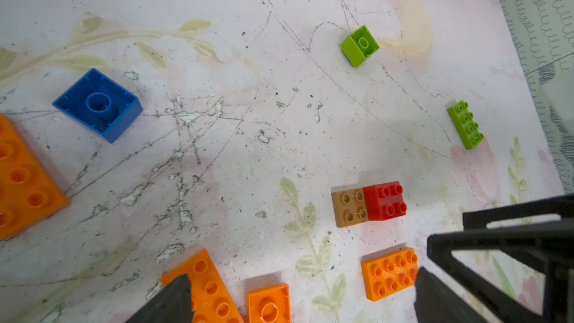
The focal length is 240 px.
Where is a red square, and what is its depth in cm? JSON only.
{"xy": [385, 205], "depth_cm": 22.5}
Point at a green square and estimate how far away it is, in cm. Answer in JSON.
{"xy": [359, 46], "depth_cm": 27.0}
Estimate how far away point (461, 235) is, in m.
0.145
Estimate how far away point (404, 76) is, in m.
0.322
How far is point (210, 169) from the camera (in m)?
0.191
